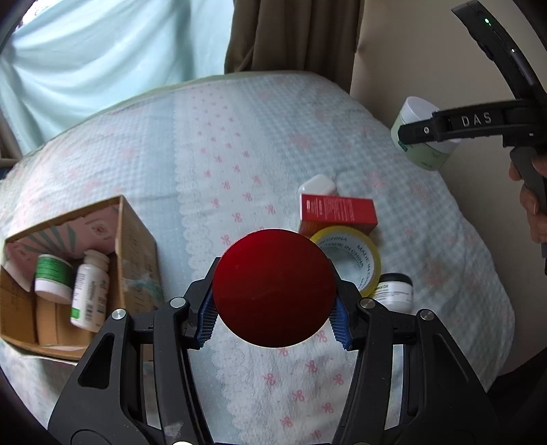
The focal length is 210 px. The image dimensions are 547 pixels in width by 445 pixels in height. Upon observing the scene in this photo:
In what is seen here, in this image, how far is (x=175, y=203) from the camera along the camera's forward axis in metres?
0.294

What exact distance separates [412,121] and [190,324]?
0.697ft

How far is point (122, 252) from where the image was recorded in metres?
0.151

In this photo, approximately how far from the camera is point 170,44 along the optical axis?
1.891 ft

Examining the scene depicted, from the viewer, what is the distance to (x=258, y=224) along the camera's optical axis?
28.4 cm

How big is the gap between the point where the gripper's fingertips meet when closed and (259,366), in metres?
0.142

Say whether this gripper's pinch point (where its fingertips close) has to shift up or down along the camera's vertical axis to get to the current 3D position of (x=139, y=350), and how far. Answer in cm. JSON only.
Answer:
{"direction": "down", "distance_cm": 2.0}

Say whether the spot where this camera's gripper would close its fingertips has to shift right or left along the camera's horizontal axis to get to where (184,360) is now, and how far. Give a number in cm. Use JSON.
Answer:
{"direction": "left", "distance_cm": 2.7}

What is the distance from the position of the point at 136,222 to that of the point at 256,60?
67.6 cm

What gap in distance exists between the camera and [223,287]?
0.253 ft

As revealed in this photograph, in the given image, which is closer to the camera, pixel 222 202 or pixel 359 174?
pixel 222 202

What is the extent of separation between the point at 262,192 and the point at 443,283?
0.319 metres

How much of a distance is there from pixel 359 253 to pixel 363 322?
19.8 centimetres

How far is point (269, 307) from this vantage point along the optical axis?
0.239ft

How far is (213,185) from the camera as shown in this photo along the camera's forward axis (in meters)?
0.317

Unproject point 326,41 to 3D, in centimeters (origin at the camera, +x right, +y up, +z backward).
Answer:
(20.5, 65.5, -61.0)

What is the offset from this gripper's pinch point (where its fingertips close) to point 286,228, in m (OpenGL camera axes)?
(0.017, 0.009, -0.153)

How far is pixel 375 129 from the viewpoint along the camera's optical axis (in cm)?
44.7

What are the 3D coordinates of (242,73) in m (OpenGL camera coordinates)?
(-0.104, 0.458, -0.596)

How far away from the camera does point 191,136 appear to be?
0.386 m

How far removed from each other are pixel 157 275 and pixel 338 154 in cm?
35.6

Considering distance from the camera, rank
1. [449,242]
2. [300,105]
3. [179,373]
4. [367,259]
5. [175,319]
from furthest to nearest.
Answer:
[300,105] > [449,242] > [367,259] > [175,319] > [179,373]

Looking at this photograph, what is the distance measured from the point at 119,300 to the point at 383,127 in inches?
25.78

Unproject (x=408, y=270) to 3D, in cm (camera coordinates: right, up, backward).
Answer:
(19.1, -8.6, -24.7)

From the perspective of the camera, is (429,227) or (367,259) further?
(429,227)

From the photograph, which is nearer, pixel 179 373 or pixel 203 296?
pixel 179 373

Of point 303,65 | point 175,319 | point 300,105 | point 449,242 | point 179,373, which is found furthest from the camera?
point 303,65
